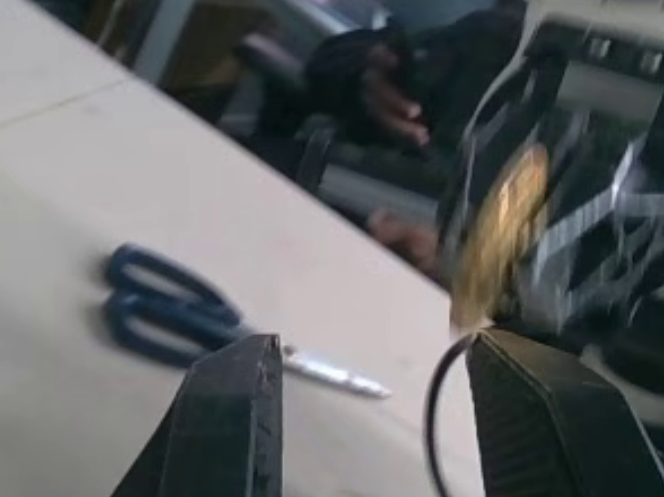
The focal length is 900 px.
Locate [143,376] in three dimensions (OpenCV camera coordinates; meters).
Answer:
(-0.084, 0.057, 0.390)

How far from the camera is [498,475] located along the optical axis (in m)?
0.088

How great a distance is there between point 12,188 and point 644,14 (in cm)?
35.0

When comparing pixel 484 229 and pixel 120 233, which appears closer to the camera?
pixel 484 229

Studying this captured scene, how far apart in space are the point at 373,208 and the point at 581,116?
0.046 metres

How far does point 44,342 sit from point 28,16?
0.379m

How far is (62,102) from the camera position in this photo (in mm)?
573

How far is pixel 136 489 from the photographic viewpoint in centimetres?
7.0

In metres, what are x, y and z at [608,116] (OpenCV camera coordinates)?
(0.051, -0.024, 0.169)

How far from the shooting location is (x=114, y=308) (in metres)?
0.406

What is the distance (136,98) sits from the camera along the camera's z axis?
656 mm

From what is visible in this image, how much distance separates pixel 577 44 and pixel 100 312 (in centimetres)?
28.1

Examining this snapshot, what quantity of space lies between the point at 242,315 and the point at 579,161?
34.2 centimetres

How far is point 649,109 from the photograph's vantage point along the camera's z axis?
0.172 m

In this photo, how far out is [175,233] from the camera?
1.685 ft

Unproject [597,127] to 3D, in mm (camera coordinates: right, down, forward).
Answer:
(48, -22, 166)

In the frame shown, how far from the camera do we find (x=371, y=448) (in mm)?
442

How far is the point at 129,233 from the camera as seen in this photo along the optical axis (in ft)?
1.589

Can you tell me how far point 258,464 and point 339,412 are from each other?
1.281 feet
